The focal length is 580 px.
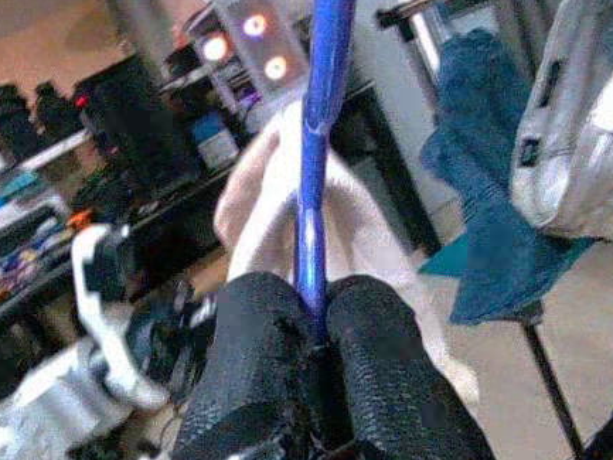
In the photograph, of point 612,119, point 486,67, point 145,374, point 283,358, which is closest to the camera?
point 283,358

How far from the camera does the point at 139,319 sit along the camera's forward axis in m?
0.335

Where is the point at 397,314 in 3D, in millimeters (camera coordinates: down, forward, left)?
(12, 83, -13)

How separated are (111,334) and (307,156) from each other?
10.84 inches

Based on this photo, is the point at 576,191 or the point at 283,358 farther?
the point at 576,191

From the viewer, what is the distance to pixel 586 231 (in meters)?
0.639

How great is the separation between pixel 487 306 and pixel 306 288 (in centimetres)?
61.1

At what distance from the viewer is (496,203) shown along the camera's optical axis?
0.650m

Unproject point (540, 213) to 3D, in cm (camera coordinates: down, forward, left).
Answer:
(-1.8, 63.6, -25.2)

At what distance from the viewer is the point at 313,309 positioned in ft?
0.289

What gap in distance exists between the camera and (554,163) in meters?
0.736

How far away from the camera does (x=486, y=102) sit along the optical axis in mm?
750

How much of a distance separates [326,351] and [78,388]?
313 millimetres

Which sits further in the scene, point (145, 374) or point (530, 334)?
point (530, 334)

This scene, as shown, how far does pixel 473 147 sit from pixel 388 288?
2.111ft

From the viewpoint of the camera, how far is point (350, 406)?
68mm

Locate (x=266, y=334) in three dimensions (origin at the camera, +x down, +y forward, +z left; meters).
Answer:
(0.014, 0.074, 0.005)

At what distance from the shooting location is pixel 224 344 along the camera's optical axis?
7.6 cm

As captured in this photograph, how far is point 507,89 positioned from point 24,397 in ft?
2.298

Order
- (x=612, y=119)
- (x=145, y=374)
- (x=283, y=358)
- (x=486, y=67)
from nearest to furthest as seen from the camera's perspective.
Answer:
(x=283, y=358) < (x=145, y=374) < (x=612, y=119) < (x=486, y=67)

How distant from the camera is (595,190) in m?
0.586

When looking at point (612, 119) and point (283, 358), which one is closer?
point (283, 358)
